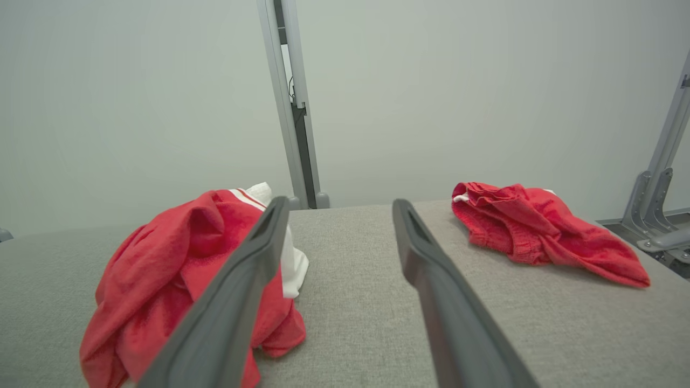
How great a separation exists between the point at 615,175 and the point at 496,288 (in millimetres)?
841

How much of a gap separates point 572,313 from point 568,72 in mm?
692

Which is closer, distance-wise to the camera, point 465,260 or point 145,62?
point 465,260

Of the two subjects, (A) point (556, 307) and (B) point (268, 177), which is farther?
(B) point (268, 177)

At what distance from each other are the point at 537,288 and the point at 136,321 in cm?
31.7

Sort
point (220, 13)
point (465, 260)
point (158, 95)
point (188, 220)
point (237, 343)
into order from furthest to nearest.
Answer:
point (158, 95) > point (220, 13) > point (465, 260) > point (188, 220) > point (237, 343)

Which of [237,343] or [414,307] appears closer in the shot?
[237,343]

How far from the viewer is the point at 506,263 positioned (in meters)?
0.27

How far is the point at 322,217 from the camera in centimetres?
41.2

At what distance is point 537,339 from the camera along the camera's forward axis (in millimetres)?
195

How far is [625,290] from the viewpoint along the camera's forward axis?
22.6 centimetres

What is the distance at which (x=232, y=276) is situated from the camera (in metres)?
0.07

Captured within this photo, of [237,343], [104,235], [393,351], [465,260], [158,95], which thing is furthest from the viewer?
[158,95]

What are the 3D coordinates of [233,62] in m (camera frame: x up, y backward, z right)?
(0.355, -0.615, -0.264)

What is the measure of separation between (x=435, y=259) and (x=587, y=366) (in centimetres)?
20.0

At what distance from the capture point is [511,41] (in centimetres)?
59.3

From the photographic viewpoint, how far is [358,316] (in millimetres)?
228

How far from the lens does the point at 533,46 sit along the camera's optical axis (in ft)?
1.95

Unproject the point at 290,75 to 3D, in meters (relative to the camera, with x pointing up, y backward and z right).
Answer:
(0.338, -0.645, -0.134)

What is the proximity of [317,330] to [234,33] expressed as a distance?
67.0 centimetres

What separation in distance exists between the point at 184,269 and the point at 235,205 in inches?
2.26

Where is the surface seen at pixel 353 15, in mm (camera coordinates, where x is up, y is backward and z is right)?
(440, -577, 22)

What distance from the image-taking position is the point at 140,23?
577 millimetres
